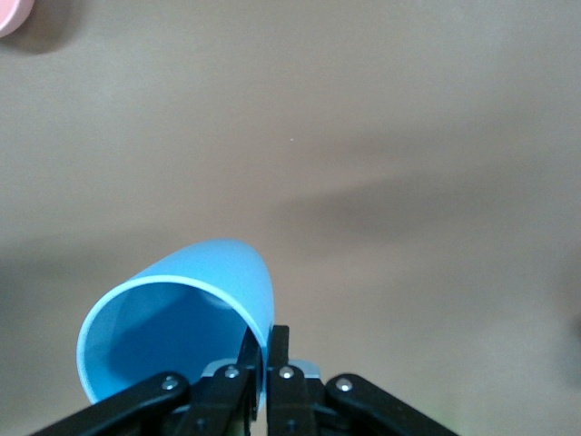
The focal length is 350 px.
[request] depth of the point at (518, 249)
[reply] Close to 19 in.
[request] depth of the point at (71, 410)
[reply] Close to 21 in.
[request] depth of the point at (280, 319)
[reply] Close to 20 in.
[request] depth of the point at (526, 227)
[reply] Close to 19 in.
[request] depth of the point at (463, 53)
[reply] Close to 15 in.
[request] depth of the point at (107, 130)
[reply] Close to 15 in.
